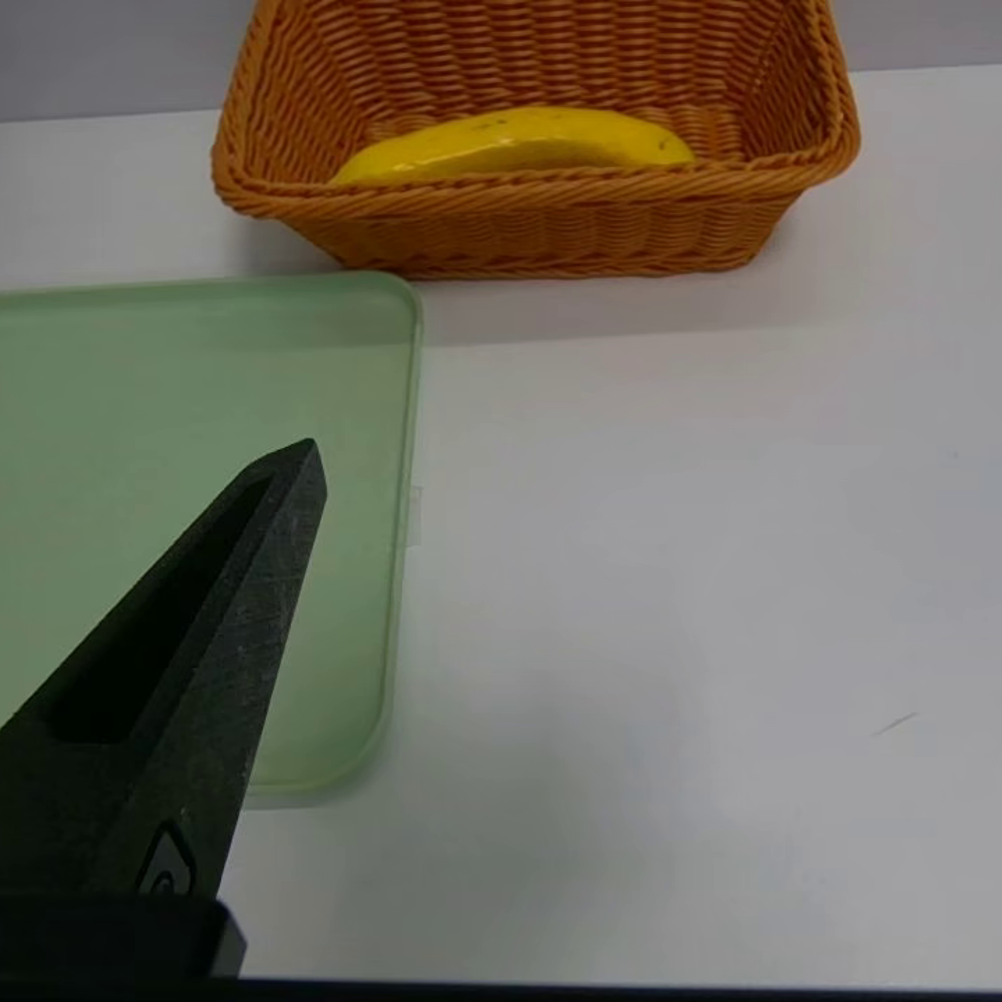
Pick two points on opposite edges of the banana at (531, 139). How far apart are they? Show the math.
Real size ≈ 16.0 cm
Edge pixels: (360, 151), (670, 130)
Size in the image = √((670 - 360)² + (151 - 130)²) = 311 px
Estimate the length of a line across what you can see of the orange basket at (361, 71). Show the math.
Real size ≈ 29.3 cm
Edge pixels: (216, 139), (857, 139)
Size in the image = 857 - 216 = 641 px
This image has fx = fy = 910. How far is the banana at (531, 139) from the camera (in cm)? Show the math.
Distance from the camera = focal length × real size / size in the image = 910 × 16.0 / 311 = 46.8 cm
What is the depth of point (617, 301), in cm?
47.3
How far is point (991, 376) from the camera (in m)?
0.438
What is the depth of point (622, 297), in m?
0.474
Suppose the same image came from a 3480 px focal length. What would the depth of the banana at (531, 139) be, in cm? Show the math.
Distance from the camera = focal length × real size / size in the image = 3480 × 16.0 / 311 = 179.0 cm
